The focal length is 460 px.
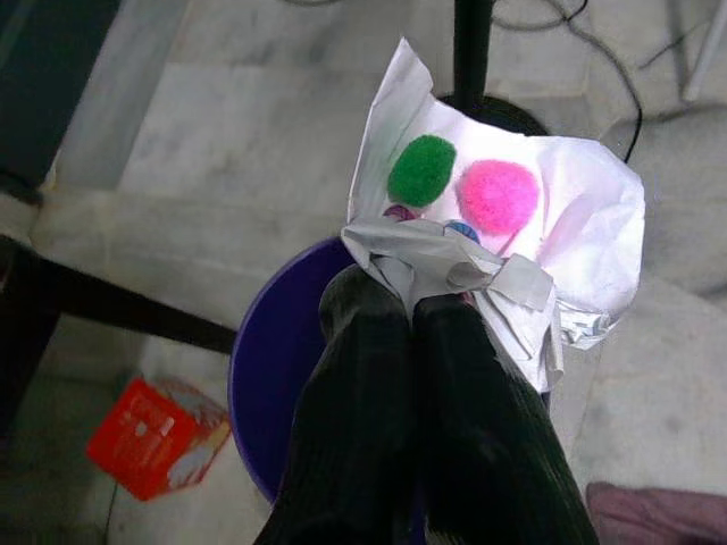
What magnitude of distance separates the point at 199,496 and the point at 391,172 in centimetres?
72.3

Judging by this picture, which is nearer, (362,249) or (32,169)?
(362,249)

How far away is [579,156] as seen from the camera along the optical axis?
0.439 ft

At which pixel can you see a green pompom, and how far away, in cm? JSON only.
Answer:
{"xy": [422, 172], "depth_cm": 11.3}

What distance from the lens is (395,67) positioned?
0.335 feet

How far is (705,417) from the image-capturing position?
59.9cm

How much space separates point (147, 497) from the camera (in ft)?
1.894

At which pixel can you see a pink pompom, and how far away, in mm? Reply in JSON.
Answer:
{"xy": [496, 195], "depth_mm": 117}

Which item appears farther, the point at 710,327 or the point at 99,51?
the point at 99,51

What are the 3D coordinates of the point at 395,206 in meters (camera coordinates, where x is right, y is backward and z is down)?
(0.008, -0.116, -0.015)

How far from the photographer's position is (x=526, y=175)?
124mm

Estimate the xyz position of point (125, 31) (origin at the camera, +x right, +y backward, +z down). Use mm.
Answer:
(-487, -946, -483)

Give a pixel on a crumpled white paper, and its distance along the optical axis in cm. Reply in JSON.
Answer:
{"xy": [557, 227], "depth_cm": 12.4}

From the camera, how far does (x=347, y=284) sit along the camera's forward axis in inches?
3.44

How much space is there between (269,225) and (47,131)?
0.479m

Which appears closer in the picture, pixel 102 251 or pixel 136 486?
pixel 136 486

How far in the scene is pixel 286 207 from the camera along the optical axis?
787 millimetres

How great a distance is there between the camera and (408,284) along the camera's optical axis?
9.2 centimetres

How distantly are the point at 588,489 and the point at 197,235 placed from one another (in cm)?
70.5

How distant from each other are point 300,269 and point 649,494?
526 millimetres
